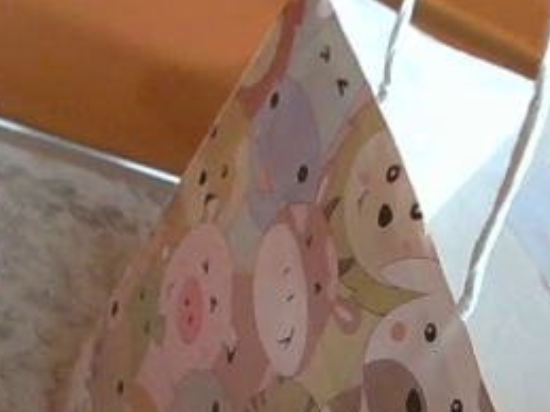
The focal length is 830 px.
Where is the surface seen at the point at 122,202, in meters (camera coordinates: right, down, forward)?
(-0.102, -0.001, 0.567)

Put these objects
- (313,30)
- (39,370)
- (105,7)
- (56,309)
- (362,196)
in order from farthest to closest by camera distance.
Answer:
1. (105,7)
2. (56,309)
3. (39,370)
4. (313,30)
5. (362,196)

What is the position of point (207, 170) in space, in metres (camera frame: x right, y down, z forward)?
(-0.025, -0.012, 0.316)

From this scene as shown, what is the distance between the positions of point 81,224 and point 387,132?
348 mm

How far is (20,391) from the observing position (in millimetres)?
426

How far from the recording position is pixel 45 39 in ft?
1.83

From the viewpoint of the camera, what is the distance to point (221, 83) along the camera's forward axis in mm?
600

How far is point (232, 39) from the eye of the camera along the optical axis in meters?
0.58

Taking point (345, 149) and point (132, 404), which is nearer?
point (345, 149)

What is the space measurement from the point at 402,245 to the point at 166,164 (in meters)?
0.45

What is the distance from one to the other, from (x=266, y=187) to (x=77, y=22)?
0.33 metres

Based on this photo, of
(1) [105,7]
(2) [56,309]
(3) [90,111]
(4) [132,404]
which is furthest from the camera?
(3) [90,111]

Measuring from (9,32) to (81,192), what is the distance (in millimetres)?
111

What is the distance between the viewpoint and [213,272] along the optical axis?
0.29 metres

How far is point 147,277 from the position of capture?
0.34m

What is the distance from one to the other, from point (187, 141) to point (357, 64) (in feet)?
1.29

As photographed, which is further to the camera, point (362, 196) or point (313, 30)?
point (313, 30)

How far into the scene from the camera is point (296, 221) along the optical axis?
0.818 ft

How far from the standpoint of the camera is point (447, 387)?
0.18m

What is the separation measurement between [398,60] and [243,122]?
0.189 ft

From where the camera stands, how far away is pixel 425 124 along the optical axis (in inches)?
12.14

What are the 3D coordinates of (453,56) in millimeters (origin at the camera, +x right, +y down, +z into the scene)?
(62, -52, 294)

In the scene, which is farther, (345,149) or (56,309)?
(56,309)
